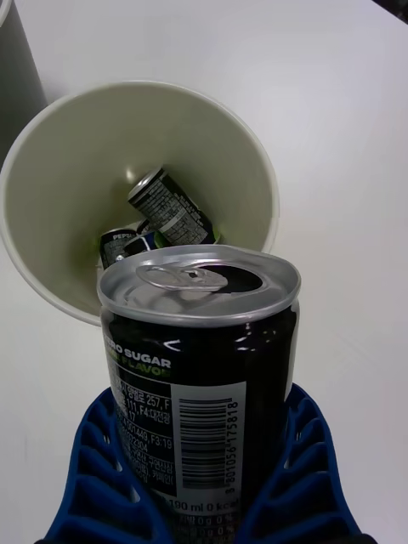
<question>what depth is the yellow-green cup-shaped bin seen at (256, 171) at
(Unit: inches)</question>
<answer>About 10.9 in.</answer>
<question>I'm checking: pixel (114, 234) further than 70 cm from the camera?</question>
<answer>no</answer>
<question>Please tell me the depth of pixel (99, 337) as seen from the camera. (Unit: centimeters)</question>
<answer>Somewhere near 43.2 cm.</answer>
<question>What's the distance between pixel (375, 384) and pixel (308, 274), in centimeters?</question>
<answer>Somewhere around 17.6 cm.</answer>
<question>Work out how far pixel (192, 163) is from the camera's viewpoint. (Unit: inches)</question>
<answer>13.8 in or so.</answer>
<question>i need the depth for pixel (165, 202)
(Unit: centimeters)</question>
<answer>The camera is 35.5 cm from pixel (165, 202).</answer>
